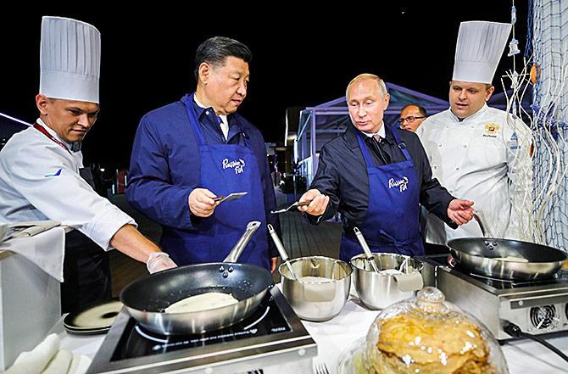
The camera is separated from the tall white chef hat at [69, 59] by 1.338 m.
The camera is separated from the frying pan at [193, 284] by 0.860 m.
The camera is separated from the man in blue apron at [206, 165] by 1.328 m.
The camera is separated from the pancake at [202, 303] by 0.765 m.
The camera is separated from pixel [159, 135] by 1.331 m.
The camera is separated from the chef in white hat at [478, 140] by 1.597 m.
